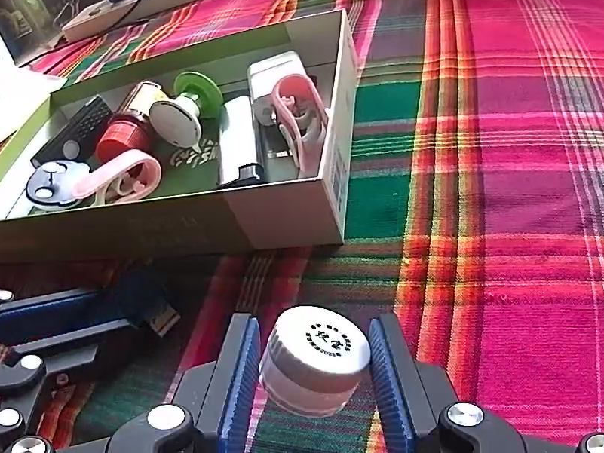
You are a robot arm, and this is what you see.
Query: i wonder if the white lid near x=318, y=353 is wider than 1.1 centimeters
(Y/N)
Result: Y
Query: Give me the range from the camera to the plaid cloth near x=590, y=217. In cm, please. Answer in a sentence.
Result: From the viewpoint of this photo, the plaid cloth near x=590, y=217 is 15.5 centimeters away.
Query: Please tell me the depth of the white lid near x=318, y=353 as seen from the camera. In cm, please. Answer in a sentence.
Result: The range from the camera to the white lid near x=318, y=353 is 11.1 centimeters.
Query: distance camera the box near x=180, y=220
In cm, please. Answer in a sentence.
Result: The camera sees the box near x=180, y=220 at a depth of 18.2 centimeters.
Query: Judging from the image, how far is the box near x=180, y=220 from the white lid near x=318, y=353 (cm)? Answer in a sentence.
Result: The vector from the box near x=180, y=220 to the white lid near x=318, y=353 has a length of 9.5 centimeters.
